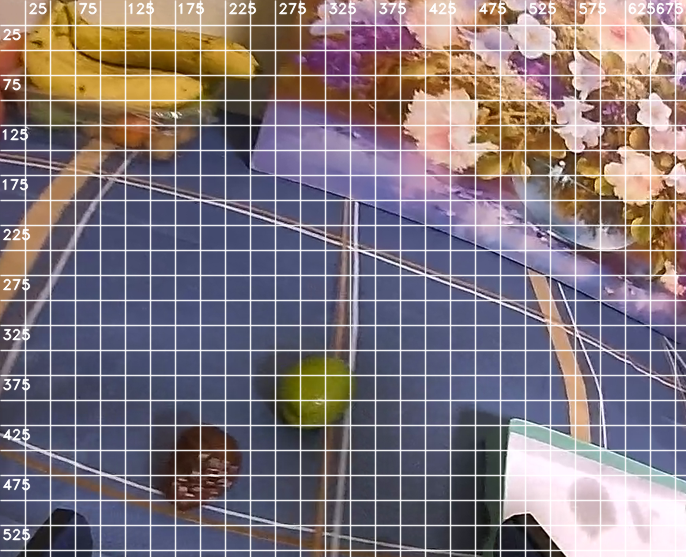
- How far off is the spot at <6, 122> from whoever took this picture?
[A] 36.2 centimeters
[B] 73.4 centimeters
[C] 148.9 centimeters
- A
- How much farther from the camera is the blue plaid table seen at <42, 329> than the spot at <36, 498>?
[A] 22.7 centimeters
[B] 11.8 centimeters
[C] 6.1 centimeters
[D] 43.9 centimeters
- C
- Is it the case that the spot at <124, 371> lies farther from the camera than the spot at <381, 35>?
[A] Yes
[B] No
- B
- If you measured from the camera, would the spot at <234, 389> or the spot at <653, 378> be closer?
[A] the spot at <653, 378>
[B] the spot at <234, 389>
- B
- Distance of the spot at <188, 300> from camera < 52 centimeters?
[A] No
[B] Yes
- B
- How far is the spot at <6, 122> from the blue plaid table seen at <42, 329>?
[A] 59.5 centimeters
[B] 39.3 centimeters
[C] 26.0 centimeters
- C
